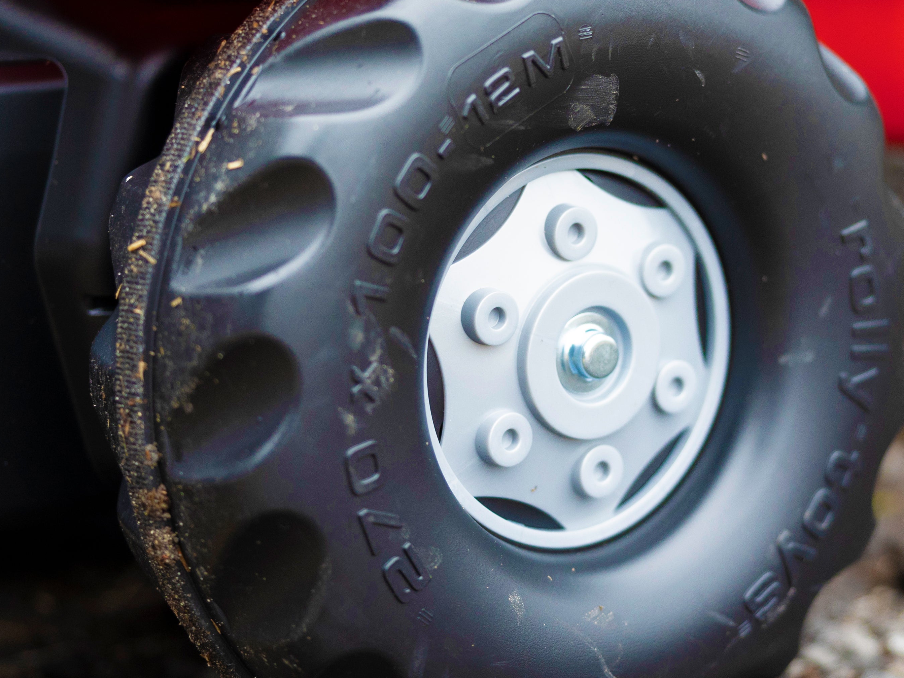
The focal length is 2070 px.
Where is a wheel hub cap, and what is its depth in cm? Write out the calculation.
Location: (576, 351)
Edge pixels: (539, 543), (613, 156)
Size in the image = √((613 − 539)² + (543 − 156)²) = 394 px
Physical size ≈ 11.5 cm
Distance = focal length × physical size ÷ size in the image = 2070 × 11.5 ÷ 394 = 60.4 cm
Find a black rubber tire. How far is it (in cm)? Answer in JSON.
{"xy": [350, 299], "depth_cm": 54.0}
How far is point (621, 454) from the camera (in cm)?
61.9
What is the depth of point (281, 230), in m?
0.539
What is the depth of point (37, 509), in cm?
61.1
